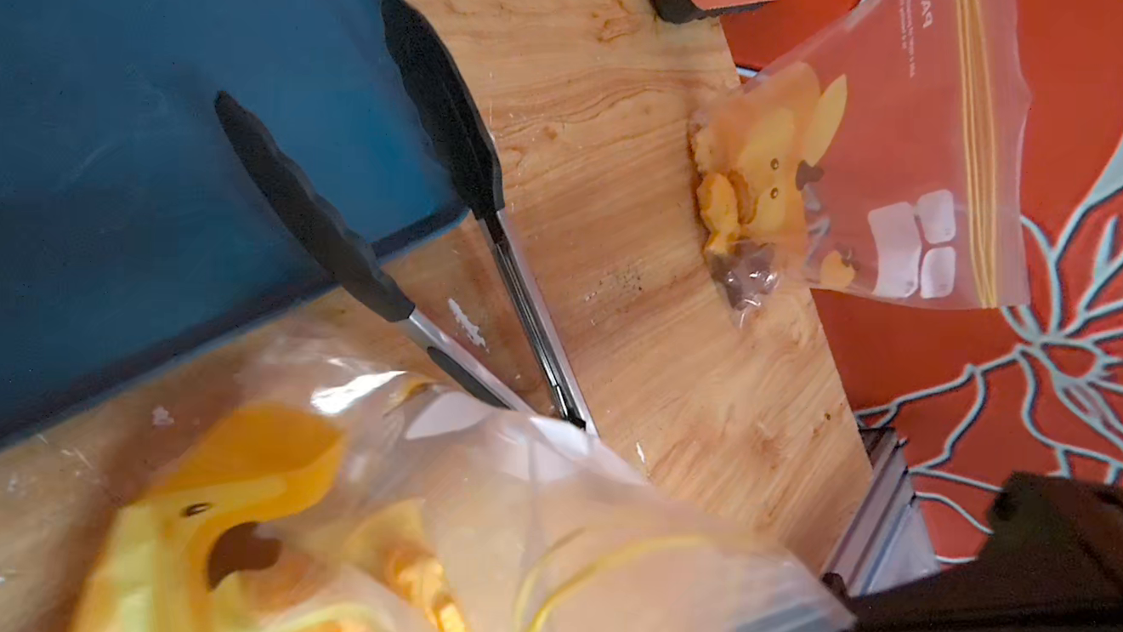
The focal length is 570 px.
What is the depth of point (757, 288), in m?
0.437
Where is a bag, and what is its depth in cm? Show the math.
Position in the image: (859, 157)
Opposite edges: (706, 108), (1029, 103)
Size in the image = sqrt((1029 - 706)^2 + (108 - 103)^2) = 323 px
True size ≈ 20.5 cm
Depth = focal length * true size / size in the image = 570 * 20.5 / 323 = 36.2 cm
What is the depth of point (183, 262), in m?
0.209
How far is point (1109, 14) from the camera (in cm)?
40.4
